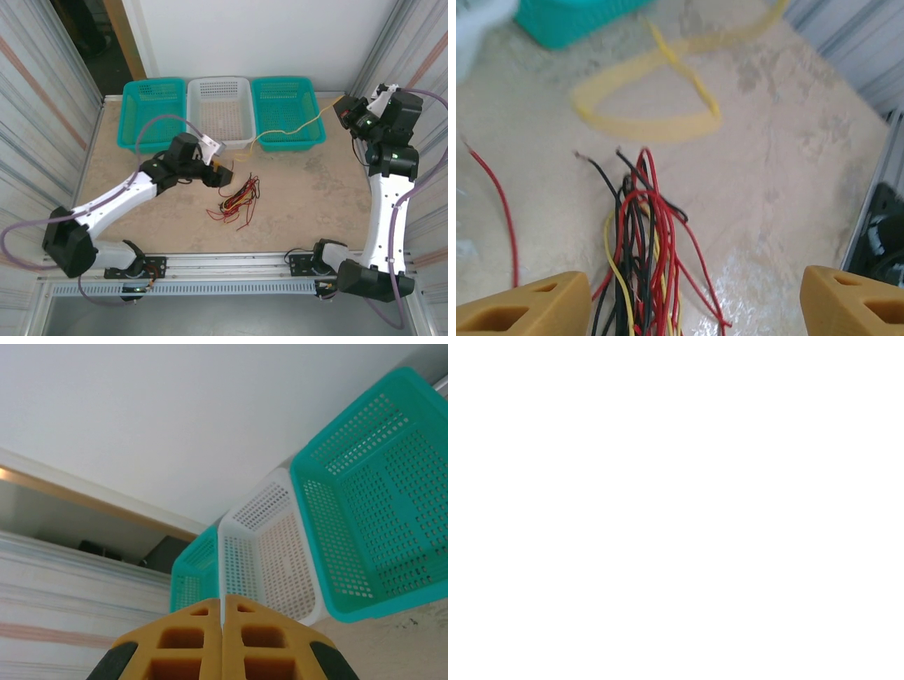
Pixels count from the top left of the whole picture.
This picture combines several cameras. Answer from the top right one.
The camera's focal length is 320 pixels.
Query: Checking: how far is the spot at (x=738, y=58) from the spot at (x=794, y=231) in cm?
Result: That's roughly 25.4cm.
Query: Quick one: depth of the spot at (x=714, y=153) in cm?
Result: Close to 36.9cm.
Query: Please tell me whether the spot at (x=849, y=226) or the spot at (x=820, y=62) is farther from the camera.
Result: The spot at (x=820, y=62) sits farther back.
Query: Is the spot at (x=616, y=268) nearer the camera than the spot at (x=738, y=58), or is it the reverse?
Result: That would be the spot at (x=616, y=268).
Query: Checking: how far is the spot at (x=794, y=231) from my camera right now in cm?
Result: Estimated at 37.2cm.
